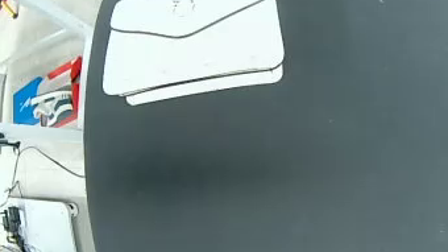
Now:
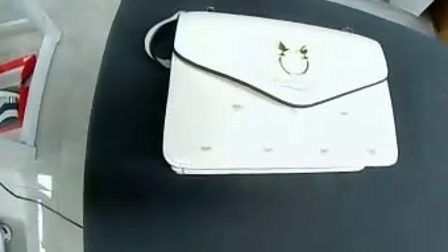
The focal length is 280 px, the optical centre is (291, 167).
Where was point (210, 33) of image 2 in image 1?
[132, 9]
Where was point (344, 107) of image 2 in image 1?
[223, 29]
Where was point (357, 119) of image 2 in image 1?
[235, 33]
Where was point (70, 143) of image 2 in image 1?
hidden
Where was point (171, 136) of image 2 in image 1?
[110, 78]
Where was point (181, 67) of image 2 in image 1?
[116, 36]
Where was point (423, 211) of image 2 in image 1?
[365, 119]
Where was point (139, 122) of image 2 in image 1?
hidden
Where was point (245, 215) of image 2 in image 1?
[183, 131]
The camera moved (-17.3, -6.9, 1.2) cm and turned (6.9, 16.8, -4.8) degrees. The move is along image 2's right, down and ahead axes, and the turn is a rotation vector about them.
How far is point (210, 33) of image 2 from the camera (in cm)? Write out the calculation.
Same point in image 1: (132, 9)
Lens distortion: too large to triangulate
Depth by eye ≈ 19.5 cm
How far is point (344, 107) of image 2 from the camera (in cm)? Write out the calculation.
Same point in image 1: (223, 29)
Lens distortion: too large to triangulate
Depth by eye ≈ 22.6 cm
